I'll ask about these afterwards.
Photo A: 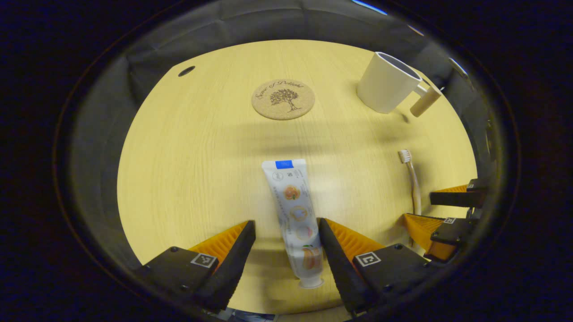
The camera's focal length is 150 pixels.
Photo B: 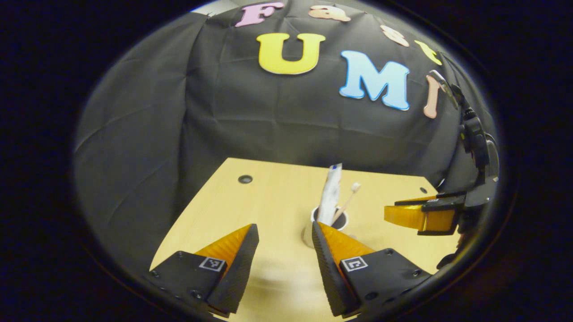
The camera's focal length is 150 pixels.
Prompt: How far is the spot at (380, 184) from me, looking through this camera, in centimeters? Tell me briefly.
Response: 55.5 centimetres from the camera.

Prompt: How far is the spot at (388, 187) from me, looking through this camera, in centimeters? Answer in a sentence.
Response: It's 53.4 centimetres away.

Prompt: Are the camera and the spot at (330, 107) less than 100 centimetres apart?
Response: Yes

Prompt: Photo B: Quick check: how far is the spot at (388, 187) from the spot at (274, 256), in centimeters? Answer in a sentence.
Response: The distance is about 58.4 centimetres.

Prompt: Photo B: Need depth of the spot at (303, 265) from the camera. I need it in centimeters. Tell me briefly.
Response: Depth: 24.4 centimetres.

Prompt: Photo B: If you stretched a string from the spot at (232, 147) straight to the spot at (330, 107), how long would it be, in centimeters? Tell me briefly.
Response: roughly 58.9 centimetres

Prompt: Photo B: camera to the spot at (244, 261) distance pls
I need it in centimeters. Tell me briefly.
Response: Around 7.7 centimetres.

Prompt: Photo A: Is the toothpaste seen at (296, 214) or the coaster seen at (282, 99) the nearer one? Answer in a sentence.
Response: The toothpaste is closer.

